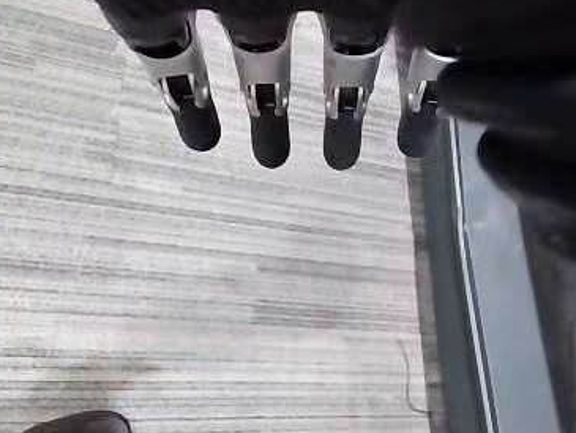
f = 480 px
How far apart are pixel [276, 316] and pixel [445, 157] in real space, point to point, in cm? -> 35.0 centimeters
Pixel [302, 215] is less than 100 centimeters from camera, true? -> yes
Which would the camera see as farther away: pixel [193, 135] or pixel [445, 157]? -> pixel [445, 157]
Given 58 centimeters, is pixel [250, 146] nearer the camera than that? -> no
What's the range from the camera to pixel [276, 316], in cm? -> 65.9 centimeters
